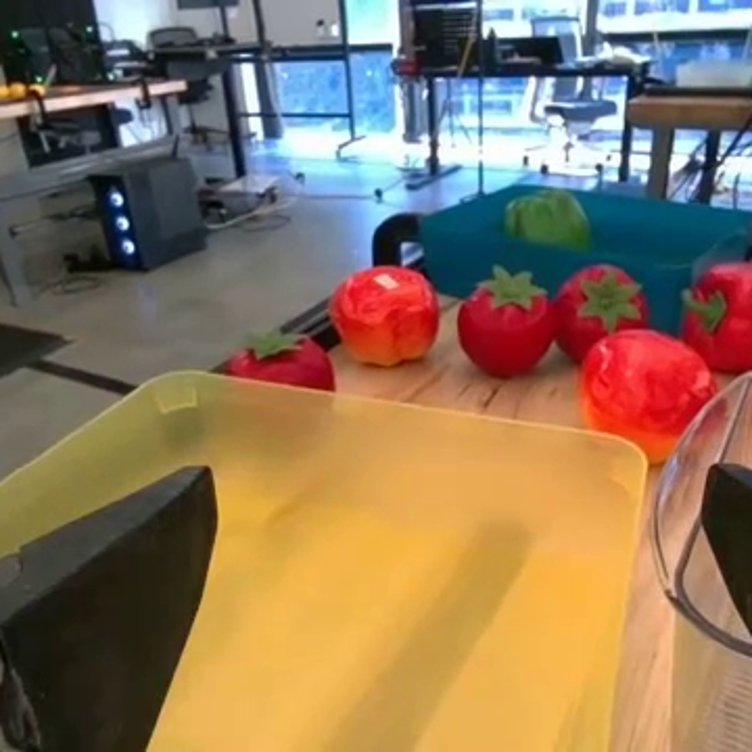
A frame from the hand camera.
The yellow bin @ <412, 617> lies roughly 0.20 m from the fingertips.
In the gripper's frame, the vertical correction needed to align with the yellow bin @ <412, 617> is 0.14 m down.
